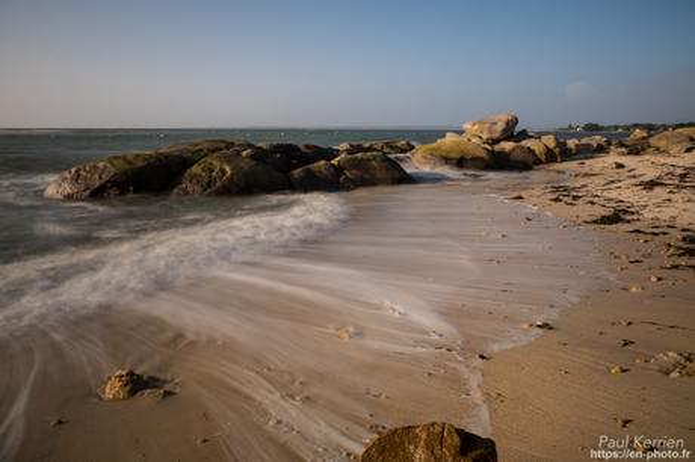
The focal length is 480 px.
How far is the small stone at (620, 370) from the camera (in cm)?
354.5
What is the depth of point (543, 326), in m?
4.449
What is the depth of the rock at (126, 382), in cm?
341.6
